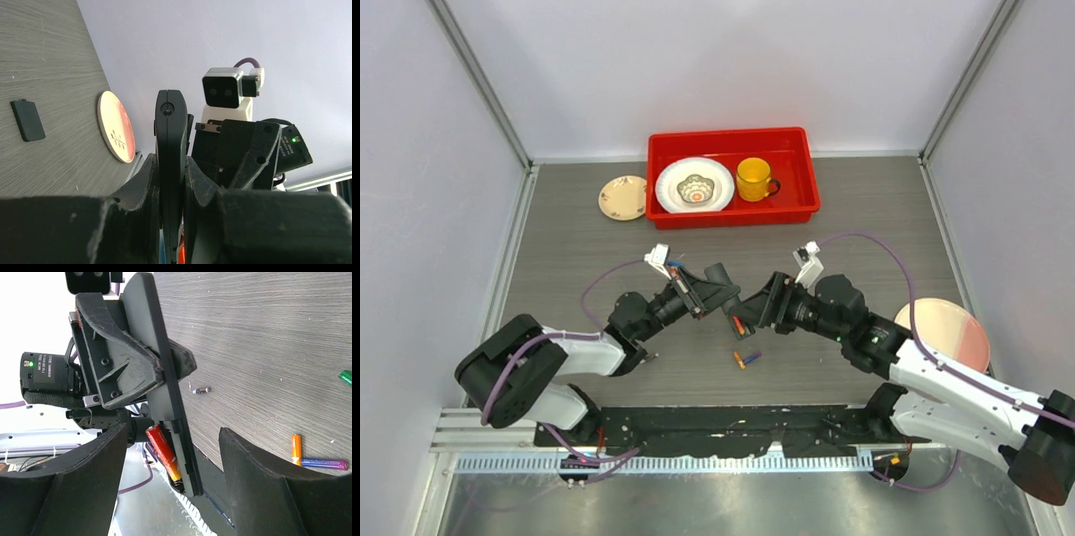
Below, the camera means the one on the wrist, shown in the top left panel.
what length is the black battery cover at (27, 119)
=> Probably 5.9 cm.
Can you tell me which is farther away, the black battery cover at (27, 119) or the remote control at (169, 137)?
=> The black battery cover sits farther back.
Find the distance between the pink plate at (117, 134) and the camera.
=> Close to 58.9 cm.
